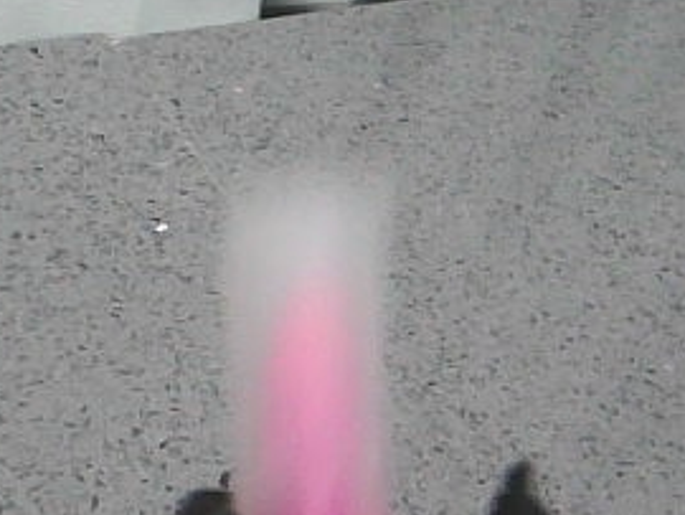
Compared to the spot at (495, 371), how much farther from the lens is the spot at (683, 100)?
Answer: 0.125 m
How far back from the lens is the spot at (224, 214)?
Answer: 0.353 m
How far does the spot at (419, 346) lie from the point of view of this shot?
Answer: 0.336 m
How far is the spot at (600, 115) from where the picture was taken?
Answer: 0.438 m
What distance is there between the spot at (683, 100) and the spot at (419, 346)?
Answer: 0.183 m
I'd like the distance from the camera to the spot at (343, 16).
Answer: 0.443 m
